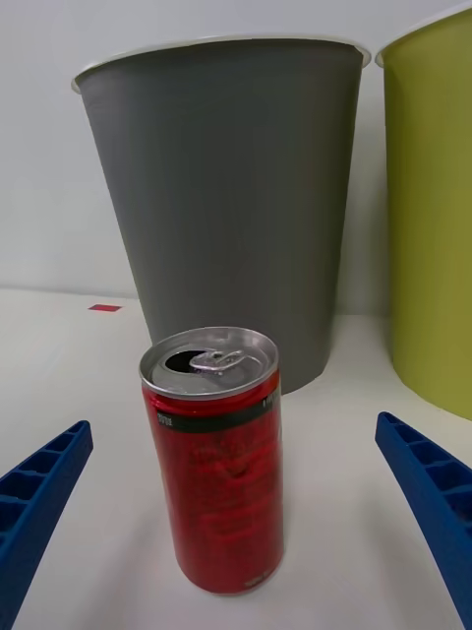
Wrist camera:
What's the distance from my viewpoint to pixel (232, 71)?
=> Around 191 millimetres.
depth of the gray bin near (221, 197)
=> Looks like 225 millimetres.
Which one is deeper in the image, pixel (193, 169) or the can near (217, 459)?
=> The farther one is pixel (193, 169).
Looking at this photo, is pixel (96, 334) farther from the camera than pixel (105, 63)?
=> yes
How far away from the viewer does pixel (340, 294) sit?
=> Approximately 436 millimetres.
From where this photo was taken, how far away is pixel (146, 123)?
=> The depth is 211 millimetres.
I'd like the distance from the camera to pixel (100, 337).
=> 433 millimetres.
